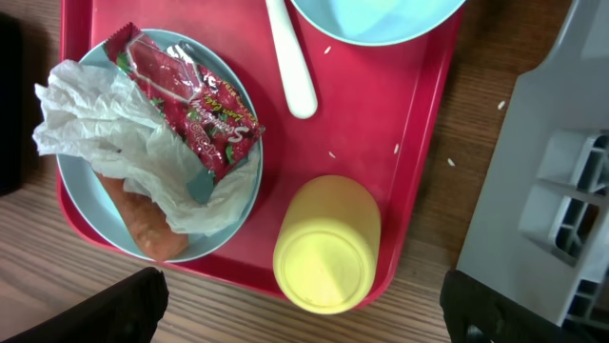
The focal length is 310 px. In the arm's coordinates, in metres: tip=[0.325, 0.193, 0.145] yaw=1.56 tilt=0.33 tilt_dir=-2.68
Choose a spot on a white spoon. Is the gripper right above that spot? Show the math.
White spoon: at (299, 90)
Going straight down, the gripper lands at: (321, 219)
Gap right in the picture ≈ -0.024 m
Gap up in the picture ≈ 0.075 m
Picture right, in the arm's axes = (cos(yaw), sin(yaw)) = (cos(1.56), sin(1.56)) = (0.011, 1.000)
Picture up, in the arm's axes = (-sin(yaw), cos(yaw)) = (-1.000, 0.011)
Move = gap right * picture right + gap up * picture up = -0.024 * (0.011, 1.000) + 0.075 * (-1.000, 0.011) = (-0.075, -0.023) m
Goal = tip + move = (0.325, 0.193) + (-0.075, -0.023) = (0.250, 0.170) m
Distance to move = sqrt((-0.075)^2 + (-0.023)^2) = 0.078 m
Lined up (within 0.02 m)? 0.078 >= 0.02, so no
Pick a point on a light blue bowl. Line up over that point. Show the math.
Light blue bowl: at (373, 23)
Going straight down, the gripper lands at: (321, 219)
Gap right in the picture ≈ 0.029 m
Gap up in the picture ≈ 0.120 m
Picture right, in the arm's axes = (cos(yaw), sin(yaw)) = (cos(1.56), sin(1.56)) = (0.011, 1.000)
Picture up, in the arm's axes = (-sin(yaw), cos(yaw)) = (-1.000, 0.011)
Move = gap right * picture right + gap up * picture up = 0.029 * (0.011, 1.000) + 0.120 * (-1.000, 0.011) = (-0.120, 0.030) m
Goal = tip + move = (0.325, 0.193) + (-0.120, 0.030) = (0.205, 0.223) m
Distance to move = sqrt((-0.120)^2 + 0.030^2) = 0.124 m
Lined up already (within 0.02 m)? 0.124 >= 0.02, so no
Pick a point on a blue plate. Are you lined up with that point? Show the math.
Blue plate: at (89, 196)
Going straight down, the gripper lands at: (321, 219)
Gap right in the picture ≈ -0.213 m
Gap up in the picture ≈ -0.013 m (measured parallel to the ground, though from here the point appears above the landing spot)
Picture right, in the arm's axes = (cos(yaw), sin(yaw)) = (cos(1.56), sin(1.56)) = (0.011, 1.000)
Picture up, in the arm's axes = (-sin(yaw), cos(yaw)) = (-1.000, 0.011)
Move = gap right * picture right + gap up * picture up = -0.213 * (0.011, 1.000) + (-0.013) * (-1.000, 0.011) = (0.011, -0.213) m
Goal = tip + move = (0.325, 0.193) + (0.011, -0.213) = (0.336, -0.020) m
Distance to move = sqrt(0.011^2 + (-0.213)^2) = 0.213 m
Lined up (within 0.02 m)? 0.213 >= 0.02, so no
